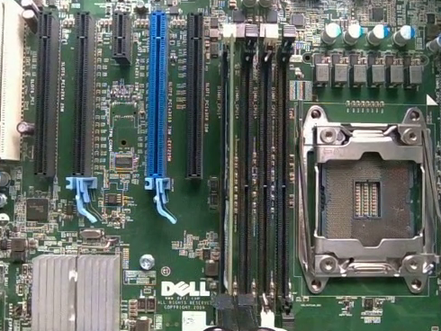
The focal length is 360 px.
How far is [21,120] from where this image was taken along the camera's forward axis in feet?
0.645

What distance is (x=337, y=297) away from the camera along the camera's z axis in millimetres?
196

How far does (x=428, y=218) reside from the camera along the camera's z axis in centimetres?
19.7

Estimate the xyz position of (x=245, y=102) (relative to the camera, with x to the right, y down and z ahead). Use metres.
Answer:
(0.014, -0.035, 0.199)

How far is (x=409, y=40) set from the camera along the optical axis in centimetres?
19.9

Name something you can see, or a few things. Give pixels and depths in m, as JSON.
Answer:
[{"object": "empty processor socket", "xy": [367, 192], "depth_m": 0.197}]

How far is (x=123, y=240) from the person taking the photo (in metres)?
0.195

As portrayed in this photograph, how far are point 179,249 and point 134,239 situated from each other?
2.6 cm

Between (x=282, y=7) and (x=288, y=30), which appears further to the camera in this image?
(x=282, y=7)

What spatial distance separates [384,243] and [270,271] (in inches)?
2.54

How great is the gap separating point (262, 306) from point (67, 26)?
7.44 inches

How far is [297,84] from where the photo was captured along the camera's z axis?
0.662 feet

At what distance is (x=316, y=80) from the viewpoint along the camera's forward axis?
19.8 cm

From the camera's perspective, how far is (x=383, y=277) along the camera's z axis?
19.7cm

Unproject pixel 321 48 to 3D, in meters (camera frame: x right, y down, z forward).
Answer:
(0.058, -0.067, 0.203)

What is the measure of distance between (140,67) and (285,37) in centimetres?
8.1
